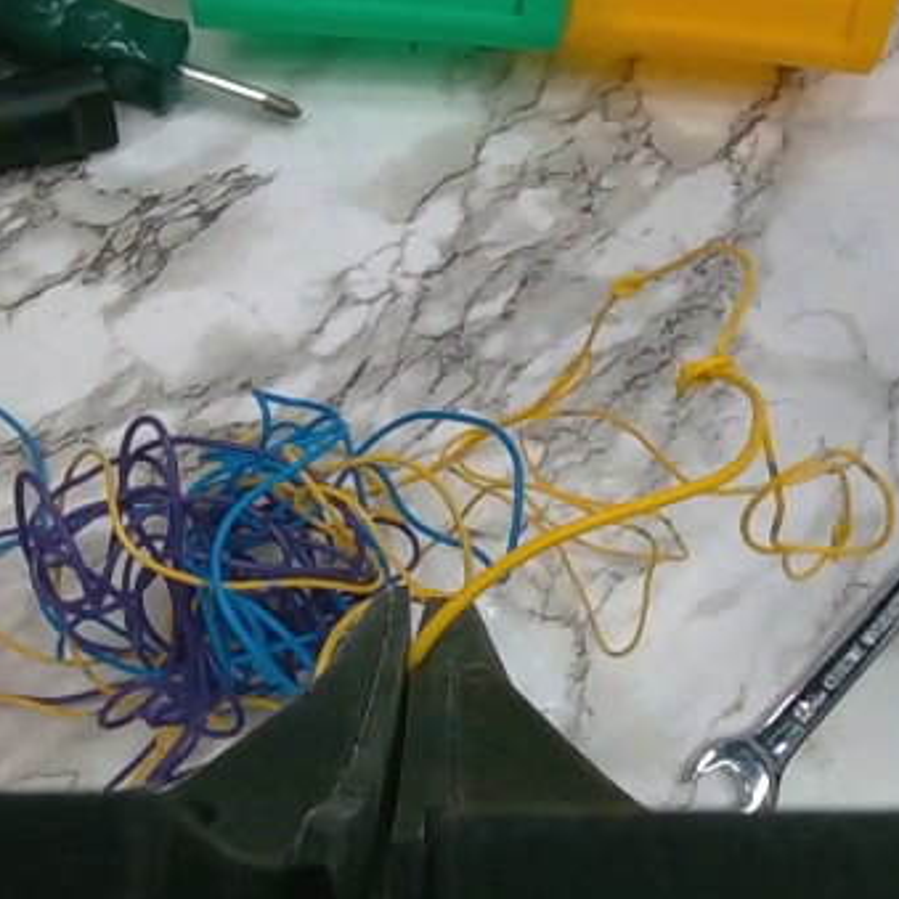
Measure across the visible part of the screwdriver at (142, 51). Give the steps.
Real span ≈ 2.7 cm
Edge pixels: (126, 98), (155, 16)
Apparent span = √((155 - 126)² + (98 - 16)²) = 87 px
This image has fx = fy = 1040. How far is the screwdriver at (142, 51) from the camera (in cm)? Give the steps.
Distance = focal length × real span / apparent span = 1040 × 2.7 / 87 = 32.3 cm
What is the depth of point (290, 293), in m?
0.32
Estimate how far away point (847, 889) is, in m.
0.03
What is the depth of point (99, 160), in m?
0.33
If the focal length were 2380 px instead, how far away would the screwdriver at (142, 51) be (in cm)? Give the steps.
Distance = focal length × real span / apparent span = 2380 × 2.7 / 87 = 73.9 cm
